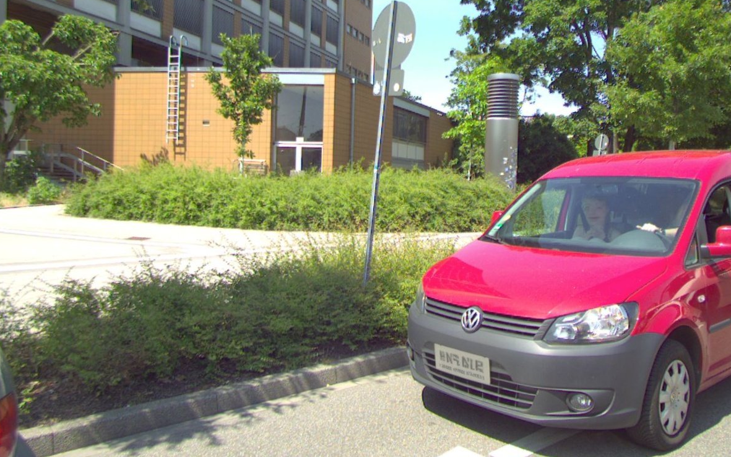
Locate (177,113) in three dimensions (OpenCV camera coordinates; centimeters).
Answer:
(-736, -434, 2363)

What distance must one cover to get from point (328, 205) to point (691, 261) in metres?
11.3

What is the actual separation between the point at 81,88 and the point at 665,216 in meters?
20.4

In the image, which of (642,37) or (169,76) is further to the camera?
(169,76)

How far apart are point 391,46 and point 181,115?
785 inches

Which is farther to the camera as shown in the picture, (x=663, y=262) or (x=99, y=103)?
(x=99, y=103)

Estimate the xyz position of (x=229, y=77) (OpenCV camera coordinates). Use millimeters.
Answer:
(-3850, -4117, 17123)

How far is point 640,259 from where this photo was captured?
12.4 feet

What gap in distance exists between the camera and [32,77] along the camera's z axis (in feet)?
62.5

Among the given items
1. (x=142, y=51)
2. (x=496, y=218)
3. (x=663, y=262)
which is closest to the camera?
(x=663, y=262)

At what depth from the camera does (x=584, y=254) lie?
3933mm

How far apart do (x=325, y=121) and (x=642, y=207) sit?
1721 cm

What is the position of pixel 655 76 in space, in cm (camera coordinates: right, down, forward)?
(517, -261, 1092)

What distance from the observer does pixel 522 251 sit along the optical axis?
4220mm

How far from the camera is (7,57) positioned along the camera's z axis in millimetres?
19042

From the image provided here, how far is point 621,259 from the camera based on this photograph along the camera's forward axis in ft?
12.4

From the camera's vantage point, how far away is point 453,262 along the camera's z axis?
4.38 metres

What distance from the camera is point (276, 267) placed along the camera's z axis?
19.5 feet

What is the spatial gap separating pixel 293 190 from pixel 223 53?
439cm

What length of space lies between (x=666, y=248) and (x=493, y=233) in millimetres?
1455

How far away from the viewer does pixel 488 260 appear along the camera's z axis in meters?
4.19

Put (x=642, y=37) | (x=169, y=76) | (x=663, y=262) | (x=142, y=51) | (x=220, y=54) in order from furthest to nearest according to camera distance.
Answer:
(x=142, y=51) > (x=169, y=76) > (x=220, y=54) > (x=642, y=37) > (x=663, y=262)
